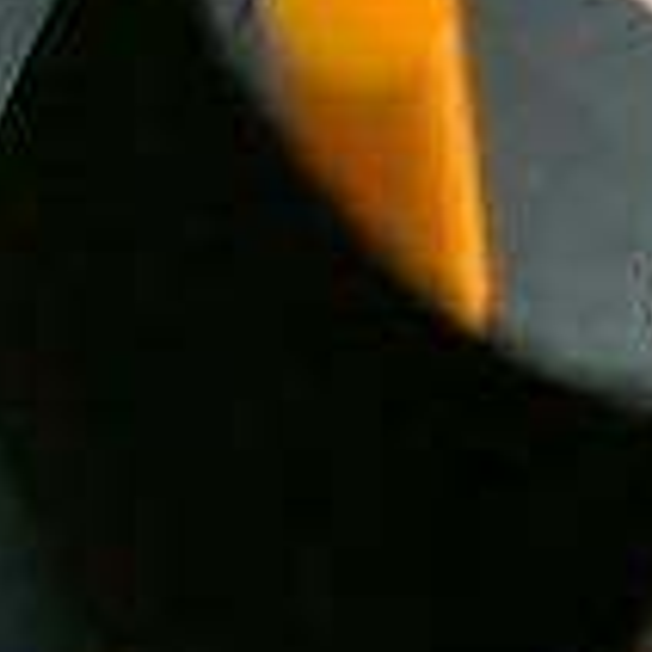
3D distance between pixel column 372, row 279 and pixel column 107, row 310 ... 4.6 cm
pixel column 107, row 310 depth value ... 14.4 cm
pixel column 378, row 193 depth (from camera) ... 12.4 cm
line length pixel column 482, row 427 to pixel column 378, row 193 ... 3.0 cm
